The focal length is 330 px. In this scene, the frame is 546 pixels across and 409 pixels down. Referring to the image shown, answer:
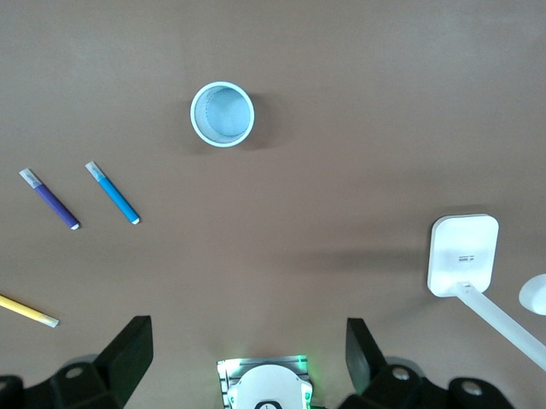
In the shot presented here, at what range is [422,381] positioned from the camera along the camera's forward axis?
0.336 feet

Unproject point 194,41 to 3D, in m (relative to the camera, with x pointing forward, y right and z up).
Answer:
(0.525, -0.128, 0.264)

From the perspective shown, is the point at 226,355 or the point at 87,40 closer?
the point at 87,40

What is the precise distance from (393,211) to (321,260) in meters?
0.165

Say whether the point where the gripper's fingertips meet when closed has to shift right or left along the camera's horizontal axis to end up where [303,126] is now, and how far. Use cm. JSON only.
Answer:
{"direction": "right", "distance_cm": 5.9}

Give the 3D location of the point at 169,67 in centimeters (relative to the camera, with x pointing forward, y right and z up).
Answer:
(53.6, -17.3, 22.6)

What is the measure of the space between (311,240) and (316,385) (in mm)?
357

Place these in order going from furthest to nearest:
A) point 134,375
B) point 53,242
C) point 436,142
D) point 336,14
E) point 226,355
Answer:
point 226,355
point 53,242
point 436,142
point 336,14
point 134,375

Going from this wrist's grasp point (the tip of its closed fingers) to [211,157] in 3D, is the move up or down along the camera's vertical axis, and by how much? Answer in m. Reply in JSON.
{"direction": "up", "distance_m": 0.145}

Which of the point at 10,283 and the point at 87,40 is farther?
the point at 10,283

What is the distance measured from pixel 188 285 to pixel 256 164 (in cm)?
28.2

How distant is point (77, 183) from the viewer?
1.950ft

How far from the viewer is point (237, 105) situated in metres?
0.553

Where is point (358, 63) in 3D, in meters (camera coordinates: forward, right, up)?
(0.538, 0.137, 0.233)

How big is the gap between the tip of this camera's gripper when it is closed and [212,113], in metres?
0.454

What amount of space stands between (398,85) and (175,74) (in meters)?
0.371

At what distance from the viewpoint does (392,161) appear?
58.8 centimetres

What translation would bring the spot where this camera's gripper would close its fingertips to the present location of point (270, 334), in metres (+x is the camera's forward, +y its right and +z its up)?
(0.533, 0.002, -0.213)

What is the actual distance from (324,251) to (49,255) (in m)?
0.536

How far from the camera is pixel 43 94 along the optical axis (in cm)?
54.7

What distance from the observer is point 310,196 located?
0.606 metres

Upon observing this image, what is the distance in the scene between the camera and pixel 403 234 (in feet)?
2.069

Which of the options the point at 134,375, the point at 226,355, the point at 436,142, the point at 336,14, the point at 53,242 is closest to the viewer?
the point at 134,375

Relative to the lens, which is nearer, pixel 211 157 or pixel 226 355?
pixel 211 157

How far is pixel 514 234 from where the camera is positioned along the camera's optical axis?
2.077 feet

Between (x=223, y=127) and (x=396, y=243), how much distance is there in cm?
39.0

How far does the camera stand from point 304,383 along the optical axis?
721 mm
